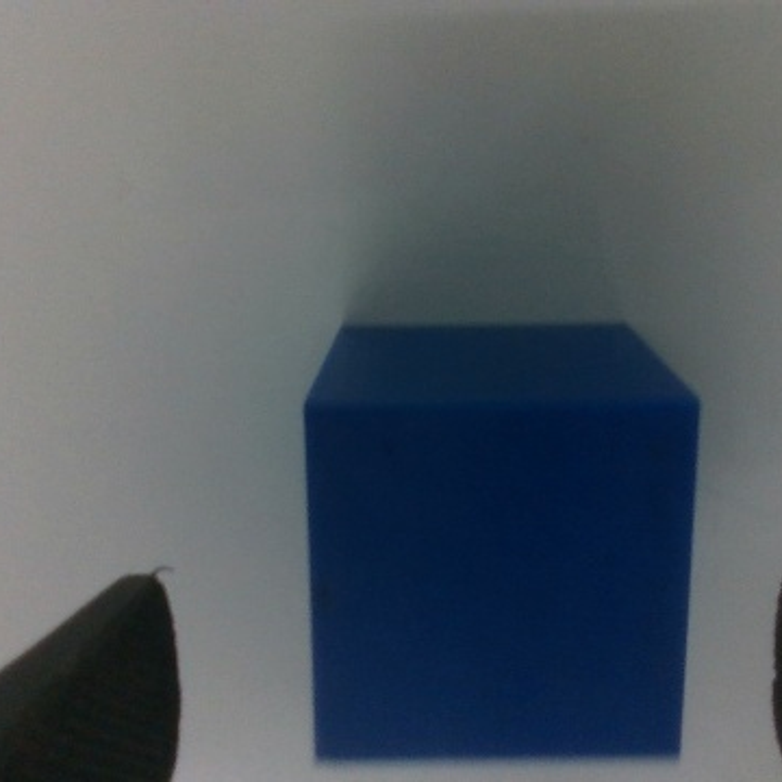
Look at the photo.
Operator: You're looking through the wrist camera. How would you move to aim straight at the blue cube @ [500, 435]? [inches] Format: JSON Use signs: + is left and down.
Robot: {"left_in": -0.2, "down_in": -0.6}
Operator: What is the depth gap between the gripper fingertips and the blue cube, along the approach direction only? [inches] Format: JSON
Robot: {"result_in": 1.1}
